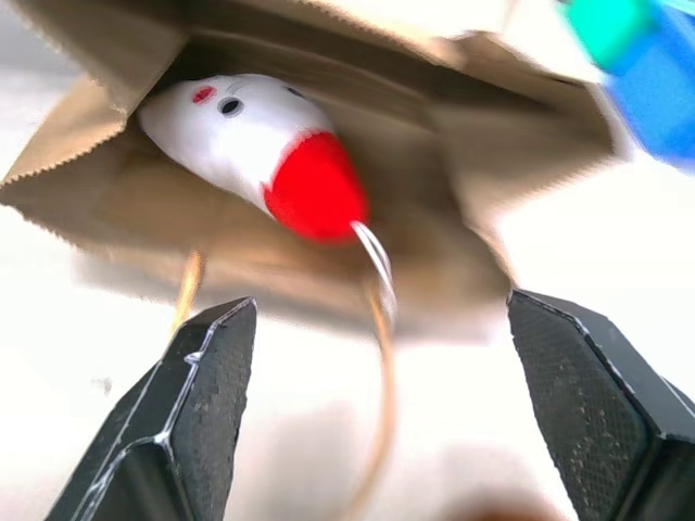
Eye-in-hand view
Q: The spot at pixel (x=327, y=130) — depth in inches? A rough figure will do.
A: 6in
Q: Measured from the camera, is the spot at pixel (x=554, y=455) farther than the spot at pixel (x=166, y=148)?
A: No
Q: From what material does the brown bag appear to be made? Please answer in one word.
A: Paper
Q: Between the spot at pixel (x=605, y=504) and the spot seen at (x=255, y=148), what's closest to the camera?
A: The spot at pixel (x=605, y=504)
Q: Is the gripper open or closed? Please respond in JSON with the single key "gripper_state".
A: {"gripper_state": "open"}
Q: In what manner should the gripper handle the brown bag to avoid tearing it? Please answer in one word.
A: Gently
